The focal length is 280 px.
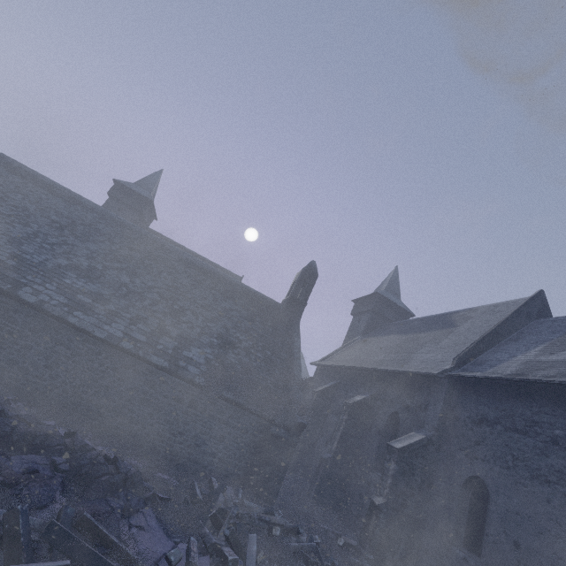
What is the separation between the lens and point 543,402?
8266 millimetres

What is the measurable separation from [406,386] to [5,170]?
24464mm

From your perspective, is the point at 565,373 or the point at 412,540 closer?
the point at 565,373

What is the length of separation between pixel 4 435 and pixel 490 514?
1245 centimetres

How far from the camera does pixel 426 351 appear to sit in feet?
47.5

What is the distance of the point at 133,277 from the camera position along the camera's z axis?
45.5 ft

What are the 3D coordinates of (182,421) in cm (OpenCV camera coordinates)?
(-373, 515, 1052)

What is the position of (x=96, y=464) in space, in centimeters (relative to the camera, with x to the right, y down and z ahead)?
(-421, 411, 641)

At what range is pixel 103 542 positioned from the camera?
480 cm

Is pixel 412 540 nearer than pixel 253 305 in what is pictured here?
Yes

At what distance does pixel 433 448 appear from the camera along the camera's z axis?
10.4 metres

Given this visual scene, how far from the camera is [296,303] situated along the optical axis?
1889 cm

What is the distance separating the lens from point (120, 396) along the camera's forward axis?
1017cm

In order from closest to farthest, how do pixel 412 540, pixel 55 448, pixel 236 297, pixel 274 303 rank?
pixel 55 448 < pixel 412 540 < pixel 236 297 < pixel 274 303

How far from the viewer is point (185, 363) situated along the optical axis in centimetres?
1126

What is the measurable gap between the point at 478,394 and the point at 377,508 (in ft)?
17.3

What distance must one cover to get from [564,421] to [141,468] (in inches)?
474

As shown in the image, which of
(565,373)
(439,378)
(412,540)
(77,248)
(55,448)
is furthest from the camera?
(77,248)

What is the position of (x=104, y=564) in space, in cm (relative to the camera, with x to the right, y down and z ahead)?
(-280, 443, 445)

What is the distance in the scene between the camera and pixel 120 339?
10.6m

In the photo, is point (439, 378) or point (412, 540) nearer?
point (412, 540)

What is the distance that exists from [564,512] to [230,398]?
9800 millimetres

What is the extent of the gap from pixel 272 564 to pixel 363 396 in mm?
9105
